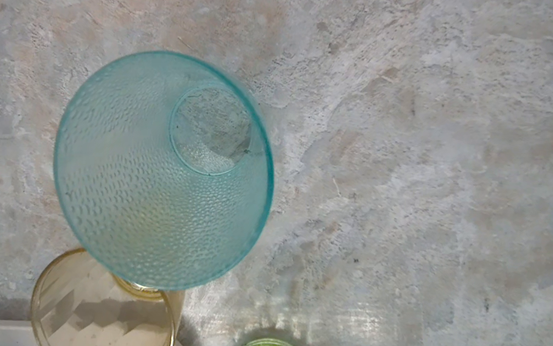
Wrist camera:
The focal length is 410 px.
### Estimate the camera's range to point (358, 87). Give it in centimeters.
about 24.6 cm

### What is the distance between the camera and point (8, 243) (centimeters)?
about 27.2 cm

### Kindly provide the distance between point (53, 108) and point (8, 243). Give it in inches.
about 3.9 in

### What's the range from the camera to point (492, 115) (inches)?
about 9.8 in

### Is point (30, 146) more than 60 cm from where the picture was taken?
no

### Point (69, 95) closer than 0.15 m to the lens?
no

